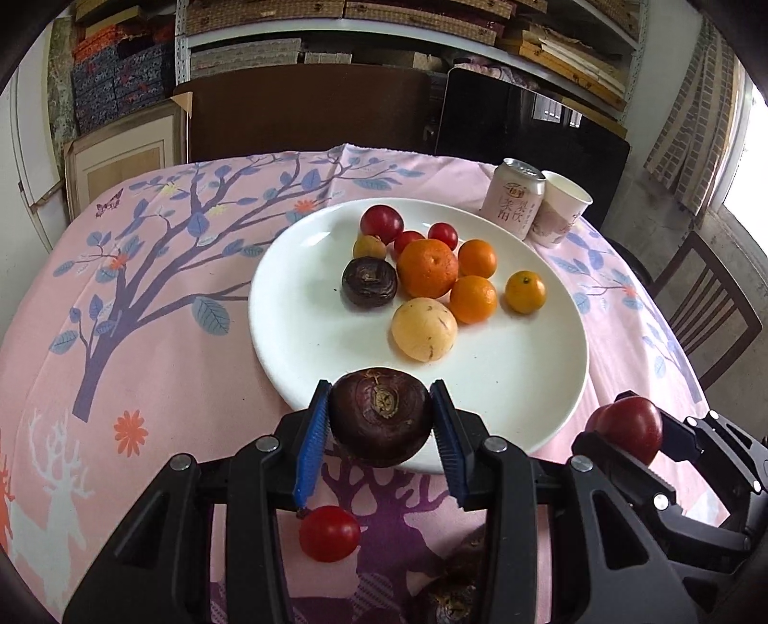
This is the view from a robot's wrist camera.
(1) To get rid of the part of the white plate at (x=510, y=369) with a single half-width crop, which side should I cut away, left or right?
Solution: right
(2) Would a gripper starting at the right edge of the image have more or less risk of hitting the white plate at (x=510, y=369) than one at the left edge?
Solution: more
